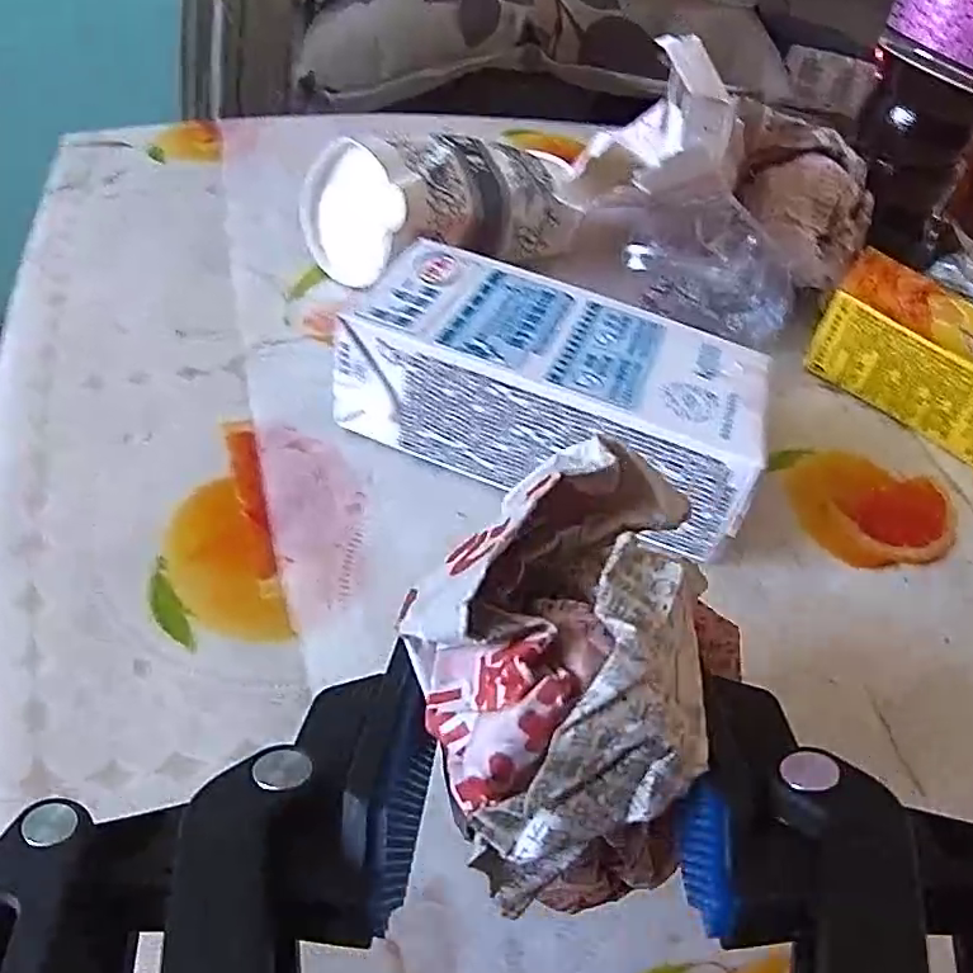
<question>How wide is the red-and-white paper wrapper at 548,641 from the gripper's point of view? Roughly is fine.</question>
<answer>3cm</answer>
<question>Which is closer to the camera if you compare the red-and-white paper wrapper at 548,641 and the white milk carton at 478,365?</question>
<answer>The red-and-white paper wrapper</answer>
